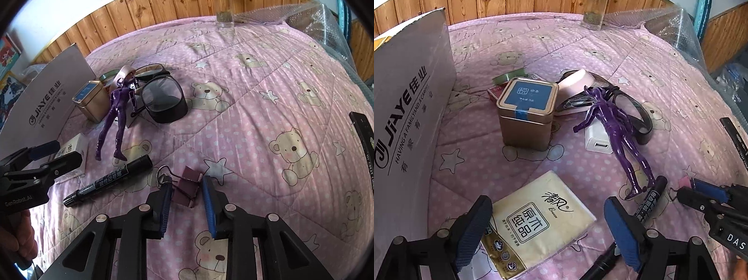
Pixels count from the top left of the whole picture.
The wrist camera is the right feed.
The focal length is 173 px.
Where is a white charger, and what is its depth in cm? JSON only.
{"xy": [597, 139], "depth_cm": 16.0}
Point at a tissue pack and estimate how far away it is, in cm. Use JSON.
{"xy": [540, 223], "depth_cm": 10.7}
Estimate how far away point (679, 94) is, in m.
0.27
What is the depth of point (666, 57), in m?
0.40
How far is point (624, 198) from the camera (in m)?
0.15
